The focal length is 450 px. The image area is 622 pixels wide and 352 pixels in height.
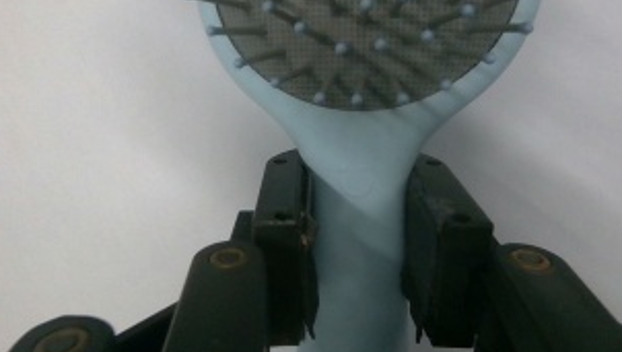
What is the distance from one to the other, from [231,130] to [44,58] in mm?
65

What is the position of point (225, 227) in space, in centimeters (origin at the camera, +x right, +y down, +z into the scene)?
(-2.6, 1.6, 13.9)

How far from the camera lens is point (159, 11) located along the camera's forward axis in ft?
0.471

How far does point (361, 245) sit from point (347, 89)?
0.030 meters

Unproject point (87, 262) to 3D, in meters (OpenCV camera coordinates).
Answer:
(-0.069, 0.027, 0.137)

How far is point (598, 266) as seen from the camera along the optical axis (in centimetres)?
14.0

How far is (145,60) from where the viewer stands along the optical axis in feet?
0.467

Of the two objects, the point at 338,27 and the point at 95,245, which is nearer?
the point at 338,27

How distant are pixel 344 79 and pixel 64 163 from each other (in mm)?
103

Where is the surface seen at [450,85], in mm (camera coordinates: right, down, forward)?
(25, -16, 79)

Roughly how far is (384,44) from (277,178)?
0.031 m

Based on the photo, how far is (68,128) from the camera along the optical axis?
0.460ft

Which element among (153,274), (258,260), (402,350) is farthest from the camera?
(153,274)

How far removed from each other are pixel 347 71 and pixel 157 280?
0.094m

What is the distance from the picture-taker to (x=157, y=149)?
0.140 meters

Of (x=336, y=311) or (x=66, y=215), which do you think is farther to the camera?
(x=66, y=215)

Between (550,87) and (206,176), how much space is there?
0.374 ft

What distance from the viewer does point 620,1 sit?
0.481 ft

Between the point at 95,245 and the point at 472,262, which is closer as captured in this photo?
the point at 472,262

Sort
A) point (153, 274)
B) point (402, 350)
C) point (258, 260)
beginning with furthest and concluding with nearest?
point (153, 274) > point (402, 350) > point (258, 260)

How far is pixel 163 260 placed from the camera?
0.453ft

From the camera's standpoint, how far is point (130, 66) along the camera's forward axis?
0.466 feet

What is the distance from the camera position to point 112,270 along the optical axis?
0.451 feet
